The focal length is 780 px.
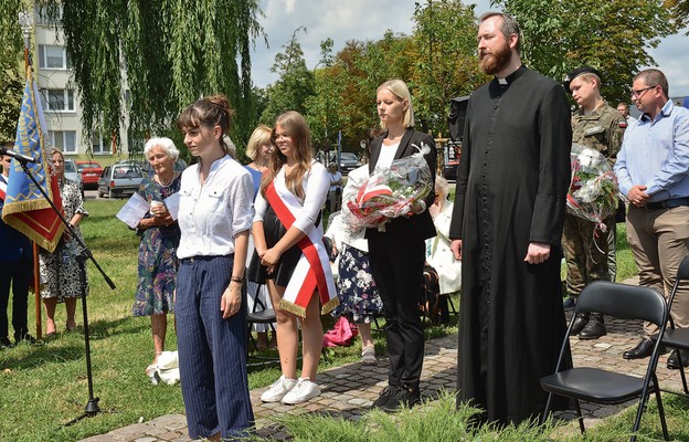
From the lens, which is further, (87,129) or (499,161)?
(87,129)

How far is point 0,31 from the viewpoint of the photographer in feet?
49.6

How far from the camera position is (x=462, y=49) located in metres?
24.8

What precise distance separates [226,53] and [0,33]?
4.35 meters

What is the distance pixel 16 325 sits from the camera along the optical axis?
8406mm

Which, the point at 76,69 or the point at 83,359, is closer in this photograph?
the point at 83,359

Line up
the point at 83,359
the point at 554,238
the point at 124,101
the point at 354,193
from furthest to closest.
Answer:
the point at 124,101 → the point at 83,359 → the point at 354,193 → the point at 554,238

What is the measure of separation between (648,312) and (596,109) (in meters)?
3.45

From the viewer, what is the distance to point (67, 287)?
28.9 ft

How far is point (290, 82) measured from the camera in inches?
1275

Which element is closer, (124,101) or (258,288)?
(258,288)

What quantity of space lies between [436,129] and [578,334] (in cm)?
2001

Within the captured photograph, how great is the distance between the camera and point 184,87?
15141mm

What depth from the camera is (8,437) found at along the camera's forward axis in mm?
5277

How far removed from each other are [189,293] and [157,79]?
12.1m

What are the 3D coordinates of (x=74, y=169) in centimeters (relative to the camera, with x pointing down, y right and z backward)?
(-250, -1316, -3806)

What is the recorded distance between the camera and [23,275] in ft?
27.9

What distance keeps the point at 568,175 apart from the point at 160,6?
42.4 ft

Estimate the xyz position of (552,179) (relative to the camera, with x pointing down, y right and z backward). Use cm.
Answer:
(-22, 113, -424)

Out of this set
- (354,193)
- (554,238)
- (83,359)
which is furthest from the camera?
(83,359)

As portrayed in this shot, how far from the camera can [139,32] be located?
15.2 m

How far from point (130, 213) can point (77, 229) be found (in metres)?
3.24

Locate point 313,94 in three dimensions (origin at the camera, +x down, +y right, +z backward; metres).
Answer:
(-5.71, -1.42, -35.28)
